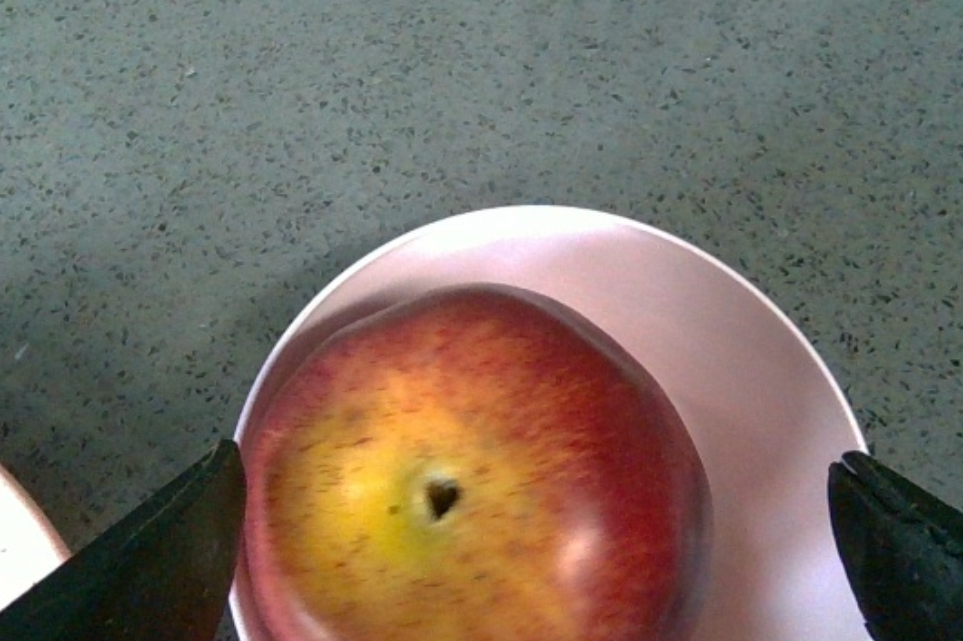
What depth would a depth sensor at the camera report for the apple? [cm] A rough figure will do. -> 10 centimetres
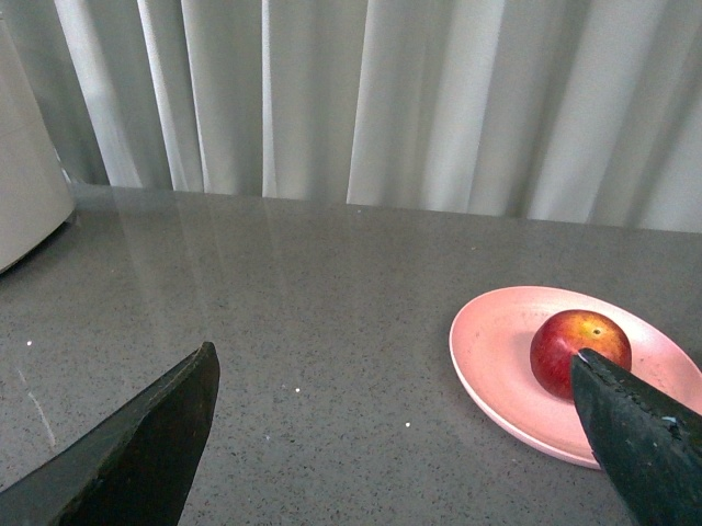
What depth would a depth sensor at the camera report for the plate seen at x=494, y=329? [cm] A rough figure will do. -> 47 centimetres
